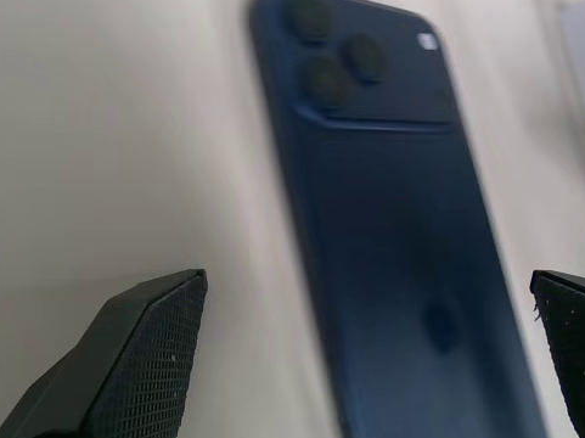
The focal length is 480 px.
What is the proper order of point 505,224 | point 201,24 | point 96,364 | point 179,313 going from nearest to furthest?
1. point 96,364
2. point 179,313
3. point 201,24
4. point 505,224

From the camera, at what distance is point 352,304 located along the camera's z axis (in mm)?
115

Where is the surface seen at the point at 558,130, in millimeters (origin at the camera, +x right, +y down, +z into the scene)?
(120, -40, 208)

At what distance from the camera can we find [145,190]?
100 millimetres

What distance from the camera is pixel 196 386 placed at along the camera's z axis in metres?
0.093

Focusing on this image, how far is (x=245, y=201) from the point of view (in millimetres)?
112

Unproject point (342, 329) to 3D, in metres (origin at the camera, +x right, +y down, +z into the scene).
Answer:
(0.012, 0.026, 0.112)

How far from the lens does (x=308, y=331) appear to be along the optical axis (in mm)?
110

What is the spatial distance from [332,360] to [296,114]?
0.060 metres

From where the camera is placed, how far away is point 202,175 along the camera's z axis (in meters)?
0.108

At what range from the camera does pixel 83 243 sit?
9.0 cm

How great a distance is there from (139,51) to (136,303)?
6.0 centimetres

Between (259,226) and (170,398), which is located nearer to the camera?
(170,398)

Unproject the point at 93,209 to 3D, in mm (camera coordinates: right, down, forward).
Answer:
(-38, -2, 93)

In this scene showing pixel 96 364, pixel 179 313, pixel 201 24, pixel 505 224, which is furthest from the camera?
pixel 505 224

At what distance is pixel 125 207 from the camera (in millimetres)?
97

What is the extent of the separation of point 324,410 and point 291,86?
7.9 cm

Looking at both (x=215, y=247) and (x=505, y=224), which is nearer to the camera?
(x=215, y=247)

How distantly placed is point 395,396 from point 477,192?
2.96 inches

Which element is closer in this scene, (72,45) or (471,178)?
(72,45)

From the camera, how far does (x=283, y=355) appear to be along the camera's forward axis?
0.106 m

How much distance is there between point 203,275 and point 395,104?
0.078m
